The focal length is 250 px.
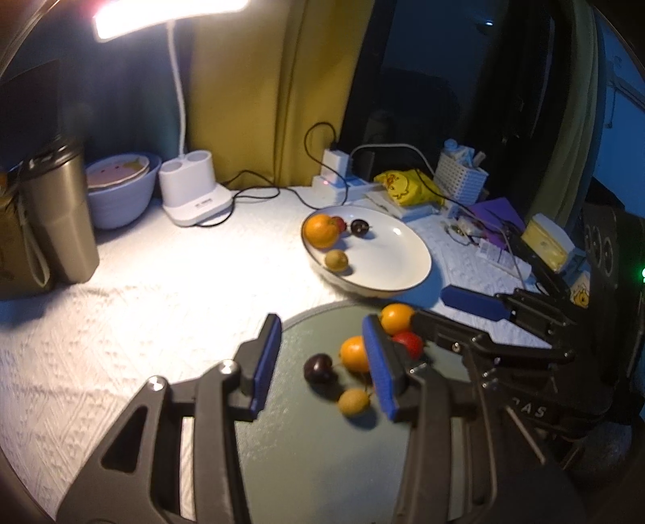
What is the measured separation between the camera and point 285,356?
20.7 cm

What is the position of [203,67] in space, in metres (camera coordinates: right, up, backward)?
(-0.168, 0.278, -0.244)

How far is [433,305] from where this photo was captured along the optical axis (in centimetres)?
28.8

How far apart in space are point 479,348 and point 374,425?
0.382 feet

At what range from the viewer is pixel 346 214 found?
37.4 cm

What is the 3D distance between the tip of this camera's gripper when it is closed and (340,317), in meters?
0.124

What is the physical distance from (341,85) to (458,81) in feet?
1.643

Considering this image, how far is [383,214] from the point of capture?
382mm

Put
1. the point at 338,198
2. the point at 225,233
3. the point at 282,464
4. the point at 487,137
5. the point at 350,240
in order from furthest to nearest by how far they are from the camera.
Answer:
1. the point at 487,137
2. the point at 338,198
3. the point at 350,240
4. the point at 225,233
5. the point at 282,464

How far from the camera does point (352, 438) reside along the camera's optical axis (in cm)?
15.7

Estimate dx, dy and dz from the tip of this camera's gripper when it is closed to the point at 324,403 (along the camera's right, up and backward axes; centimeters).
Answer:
(0.4, -8.1, -4.8)

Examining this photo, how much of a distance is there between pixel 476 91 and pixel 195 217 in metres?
0.915

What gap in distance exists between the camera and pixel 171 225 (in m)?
0.311

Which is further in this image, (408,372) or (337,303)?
(337,303)

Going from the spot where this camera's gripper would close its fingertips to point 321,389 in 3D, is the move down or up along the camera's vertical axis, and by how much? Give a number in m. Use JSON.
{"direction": "down", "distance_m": 0.073}

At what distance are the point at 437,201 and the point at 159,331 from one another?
0.545m

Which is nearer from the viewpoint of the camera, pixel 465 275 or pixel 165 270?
pixel 165 270

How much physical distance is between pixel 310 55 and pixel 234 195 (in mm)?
272

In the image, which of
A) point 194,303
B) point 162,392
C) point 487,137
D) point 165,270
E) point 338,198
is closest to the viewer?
point 162,392

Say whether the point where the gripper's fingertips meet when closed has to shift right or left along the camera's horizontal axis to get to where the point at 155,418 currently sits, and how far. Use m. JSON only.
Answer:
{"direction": "left", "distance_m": 0.048}

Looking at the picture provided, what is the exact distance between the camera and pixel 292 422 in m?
0.161

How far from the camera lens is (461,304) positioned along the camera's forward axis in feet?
0.561

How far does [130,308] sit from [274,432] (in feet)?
0.611

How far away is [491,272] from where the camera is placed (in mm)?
364

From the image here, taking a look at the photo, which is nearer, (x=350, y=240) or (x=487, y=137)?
(x=350, y=240)

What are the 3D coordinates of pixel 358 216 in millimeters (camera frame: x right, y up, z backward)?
(60, 69, -379)

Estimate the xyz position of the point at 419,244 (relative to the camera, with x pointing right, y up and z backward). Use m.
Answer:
(0.144, 0.023, -0.339)
